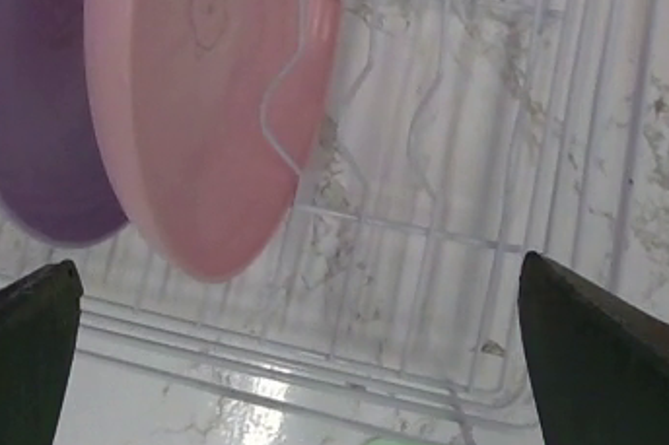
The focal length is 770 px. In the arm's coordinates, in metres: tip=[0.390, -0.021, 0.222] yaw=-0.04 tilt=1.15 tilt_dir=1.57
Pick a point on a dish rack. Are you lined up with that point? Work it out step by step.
Dish rack: pixel (508, 86)
Where the gripper would land if lowered vertically: (351, 346)
Error right in the picture ~ 0.079 m
Error up in the picture ~ 0.120 m
Picture right, in the arm's axes = (cos(yaw), sin(yaw)) = (cos(-0.04), sin(-0.04)) = (0.999, -0.040)
Picture up, in the arm's axes = (-sin(yaw), cos(yaw)) = (0.040, 0.999)
Move = error right * picture right + error up * picture up = 0.079 * (0.999, -0.040) + 0.120 * (0.040, 0.999) = (0.084, 0.117) m
New position = tip + move = (0.390, -0.021) + (0.084, 0.117) = (0.474, 0.096) m
Distance to move = sqrt(0.084**2 + 0.117**2) = 0.144 m
Lined up (within 0.02 m)? 0.144 >= 0.02, so no
